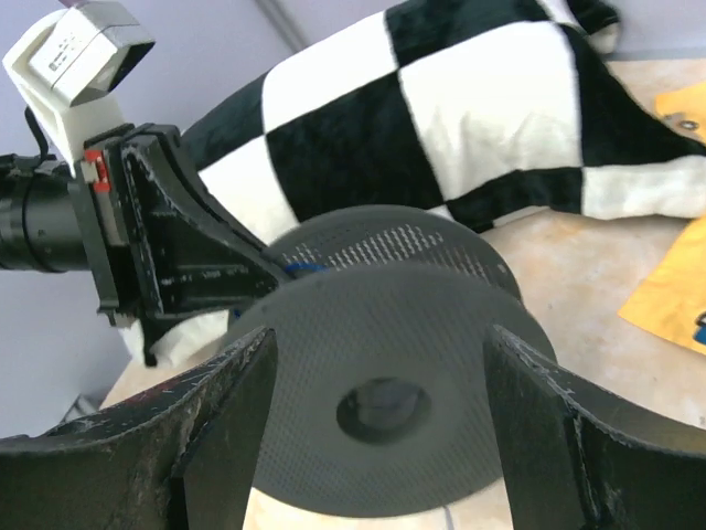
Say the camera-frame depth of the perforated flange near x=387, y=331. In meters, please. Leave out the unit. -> 0.231
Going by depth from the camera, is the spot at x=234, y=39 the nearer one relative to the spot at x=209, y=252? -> No
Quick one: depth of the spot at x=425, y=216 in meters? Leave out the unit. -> 0.273
